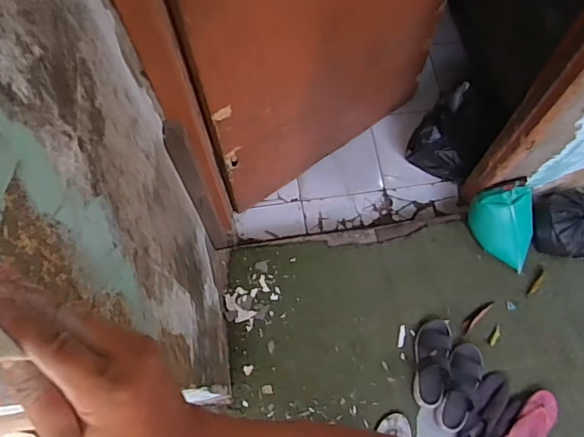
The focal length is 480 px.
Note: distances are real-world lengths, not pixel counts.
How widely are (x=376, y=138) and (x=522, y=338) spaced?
84.4cm

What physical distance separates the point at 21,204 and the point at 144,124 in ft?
1.553

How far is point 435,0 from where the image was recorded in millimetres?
1322

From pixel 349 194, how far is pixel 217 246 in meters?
0.514

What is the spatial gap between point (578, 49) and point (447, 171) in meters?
0.725

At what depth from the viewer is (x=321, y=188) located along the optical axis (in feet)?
5.591

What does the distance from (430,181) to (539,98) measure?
22.84 inches

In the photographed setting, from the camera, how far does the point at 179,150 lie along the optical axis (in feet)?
3.288

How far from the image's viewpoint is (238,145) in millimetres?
1272

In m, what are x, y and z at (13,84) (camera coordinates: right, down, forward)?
(-0.220, -0.106, 0.394)

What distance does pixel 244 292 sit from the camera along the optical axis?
1463 millimetres

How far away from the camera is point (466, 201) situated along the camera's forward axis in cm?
160.4

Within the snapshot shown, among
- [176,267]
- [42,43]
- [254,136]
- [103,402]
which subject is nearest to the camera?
[103,402]

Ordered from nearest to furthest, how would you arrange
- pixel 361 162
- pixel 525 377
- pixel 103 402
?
pixel 103 402 < pixel 525 377 < pixel 361 162

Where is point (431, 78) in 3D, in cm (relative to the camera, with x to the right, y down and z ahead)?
(54.8, -55.0, 188.0)

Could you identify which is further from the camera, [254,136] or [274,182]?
[274,182]

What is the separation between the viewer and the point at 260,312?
1.444 m

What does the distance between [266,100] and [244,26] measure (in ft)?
0.910

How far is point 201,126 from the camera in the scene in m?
1.076

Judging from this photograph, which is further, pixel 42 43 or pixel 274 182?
pixel 274 182

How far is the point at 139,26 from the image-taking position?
774mm

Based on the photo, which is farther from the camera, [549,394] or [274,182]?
[274,182]

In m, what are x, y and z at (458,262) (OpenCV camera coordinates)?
(0.532, 0.141, 1.506)
